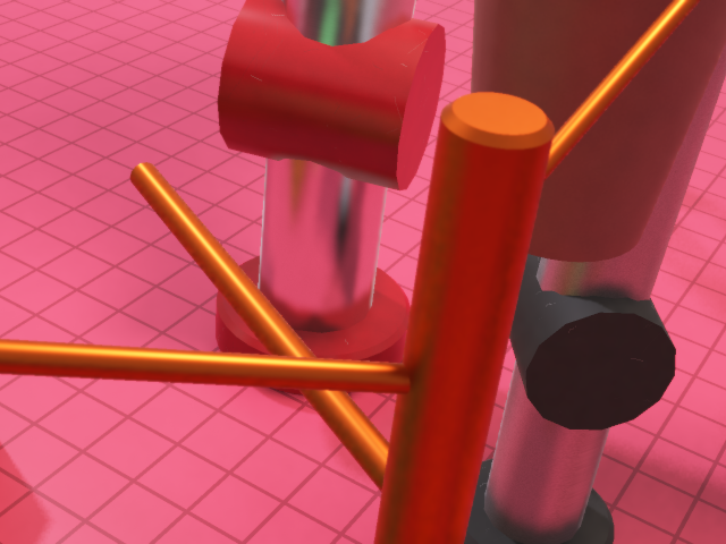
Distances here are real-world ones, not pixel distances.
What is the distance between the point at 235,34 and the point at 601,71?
389 mm

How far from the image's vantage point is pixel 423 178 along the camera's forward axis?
1022 millimetres

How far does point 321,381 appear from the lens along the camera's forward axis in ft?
0.79

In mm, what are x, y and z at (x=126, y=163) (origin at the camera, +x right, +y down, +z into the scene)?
(-209, -96, 988)

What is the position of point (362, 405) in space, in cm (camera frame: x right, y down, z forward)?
(0.0, 8.9, 75.0)

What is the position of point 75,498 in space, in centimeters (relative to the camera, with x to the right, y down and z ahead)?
(-16.8, 13.3, 65.5)

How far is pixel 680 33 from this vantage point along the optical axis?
11.84 inches

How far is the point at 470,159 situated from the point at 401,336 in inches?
21.91

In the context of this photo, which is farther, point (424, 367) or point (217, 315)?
point (217, 315)

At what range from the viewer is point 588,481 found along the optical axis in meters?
0.60

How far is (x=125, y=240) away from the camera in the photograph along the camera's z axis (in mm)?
886

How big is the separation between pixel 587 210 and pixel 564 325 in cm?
18.3

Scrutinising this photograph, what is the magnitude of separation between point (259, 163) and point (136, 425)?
0.36 metres

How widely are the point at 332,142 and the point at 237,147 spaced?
2.86 inches

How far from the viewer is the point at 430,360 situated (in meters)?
0.24

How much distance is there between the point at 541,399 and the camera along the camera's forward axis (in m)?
0.54

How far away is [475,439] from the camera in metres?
0.25

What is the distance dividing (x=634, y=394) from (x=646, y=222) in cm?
20.2

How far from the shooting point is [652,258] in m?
0.51
